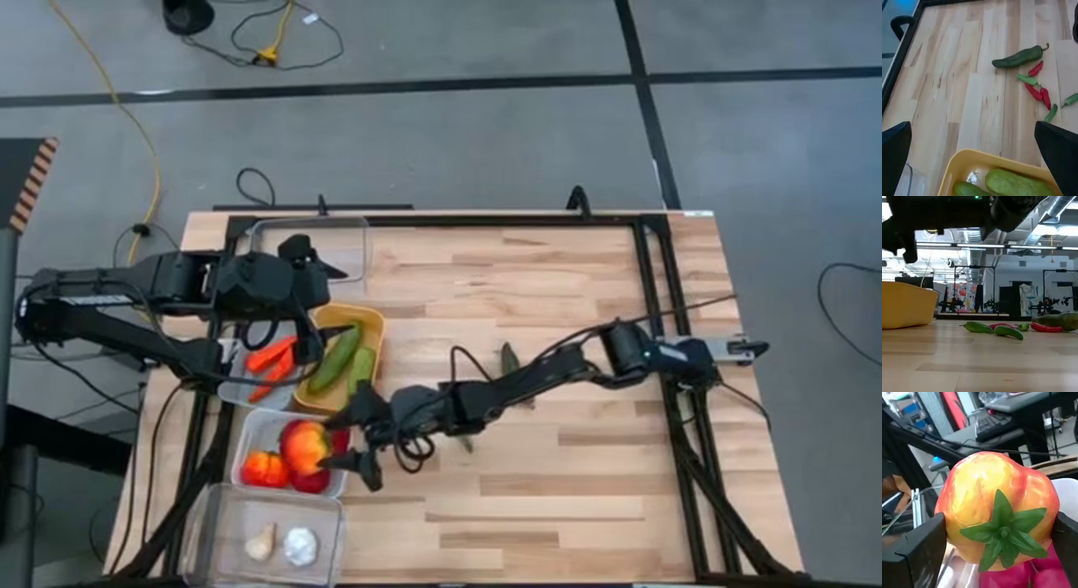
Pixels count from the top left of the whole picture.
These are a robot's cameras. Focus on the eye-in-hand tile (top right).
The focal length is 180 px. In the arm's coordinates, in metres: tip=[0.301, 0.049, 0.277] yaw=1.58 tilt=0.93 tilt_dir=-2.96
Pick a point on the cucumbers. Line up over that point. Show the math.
Cucumbers: at (1015, 182)
Spot straight below the gripper: (994, 182)
Offset right in the picture ≈ 0.037 m
Offset up in the picture ≈ -0.001 m
Picture right, in the arm's axes = (cos(yaw), sin(yaw)) = (cos(1.58), sin(1.58)) = (-0.009, 1.000)
Picture up, in the arm's axes = (-sin(yaw), cos(yaw)) = (-1.000, -0.009)
Move = offset right × picture right + offset up × picture up = 0.037 × (-0.009, 1.000) + (-0.001) × (-1.000, -0.009) = (0.001, 0.037) m
Goal = tip + move = (0.301, 0.049) + (0.001, 0.037) = (0.302, 0.086) m
Length of the move = √(0.001² + 0.037²) = 0.037 m
Lined up already (within 0.02 m)? 0.037 ≥ 0.02, so no
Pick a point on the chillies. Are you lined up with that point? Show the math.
Chillies: at (1045, 97)
Spot straight below the gripper: (994, 182)
Offset right in the picture ≈ 0.133 m
Offset up in the picture ≈ 0.175 m
Picture right, in the arm's axes = (cos(yaw), sin(yaw)) = (cos(1.58), sin(1.58)) = (-0.009, 1.000)
Picture up, in the arm's axes = (-sin(yaw), cos(yaw)) = (-1.000, -0.009)
Move = offset right × picture right + offset up × picture up = 0.133 × (-0.009, 1.000) + 0.175 × (-1.000, -0.009) = (-0.176, 0.131) m
Goal = tip + move = (0.301, 0.049) + (-0.176, 0.131) = (0.125, 0.180) m
Length of the move = √((-0.176)² + 0.131²) = 0.219 m
Lined up (within 0.02 m)? 0.219 ≥ 0.02, so no
